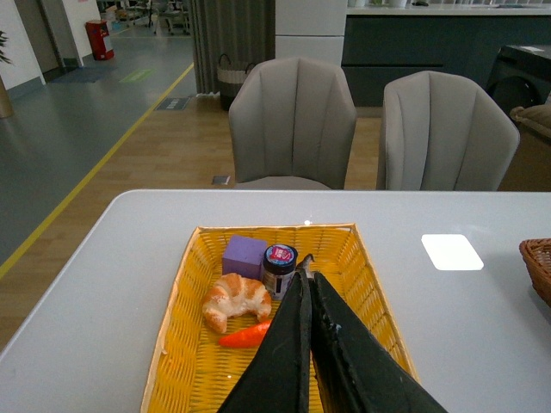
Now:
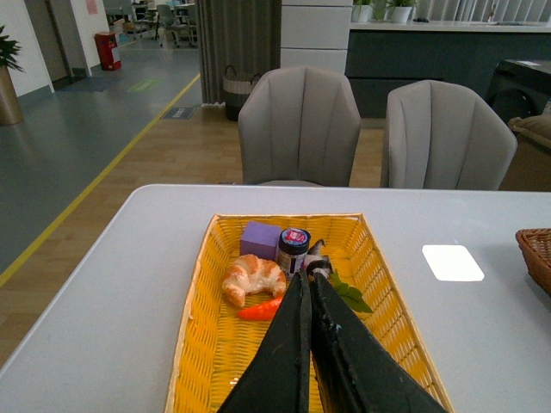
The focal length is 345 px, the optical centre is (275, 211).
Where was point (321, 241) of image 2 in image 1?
[310, 256]
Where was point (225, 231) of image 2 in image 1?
[208, 244]
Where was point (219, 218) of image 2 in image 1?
[201, 231]
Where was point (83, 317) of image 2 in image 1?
[53, 344]
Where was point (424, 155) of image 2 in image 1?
[422, 151]
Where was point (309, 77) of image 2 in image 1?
[302, 68]
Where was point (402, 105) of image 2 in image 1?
[399, 99]
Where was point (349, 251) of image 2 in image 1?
[341, 265]
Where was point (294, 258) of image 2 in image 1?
[280, 278]
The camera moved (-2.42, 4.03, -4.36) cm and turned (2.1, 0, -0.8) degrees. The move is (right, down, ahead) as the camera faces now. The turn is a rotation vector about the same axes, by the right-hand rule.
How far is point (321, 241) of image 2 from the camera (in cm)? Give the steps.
Same point in image 1: (310, 256)
Lens distortion: small
Without the rotation = (310, 256) rotated by (-2.1, 0, 0.8) degrees = (309, 269)
Disparity in y = 269 - 241 = 28 px
Pixels from centre = 269 - 211 = 58 px
Depth = (focal length * move down - pixels from centre * move ahead) / disparity = (345 * 4.03 - 58 * (-4.36)) / 28 = (1390.35 - (-252.88)) / 28 = 1643.23 / 28 = 58.7 cm
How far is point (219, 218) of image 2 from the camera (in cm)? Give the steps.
Same point in image 1: (201, 231)
Lens distortion: small
Without the rotation = (201, 231) rotated by (-2.1, 0, 0.8) degrees = (200, 243)
Disparity in y = 243 - 218 = 25 px
Pixels from centre = 243 - 211 = 32 px
Depth = (focal length * move down - pixels from centre * move ahead) / disparity = (345 * 4.03 - 32 * (-4.36)) / 25 = (1390.35 - (-139.52)) / 25 = 1529.87 / 25 = 61.2 cm
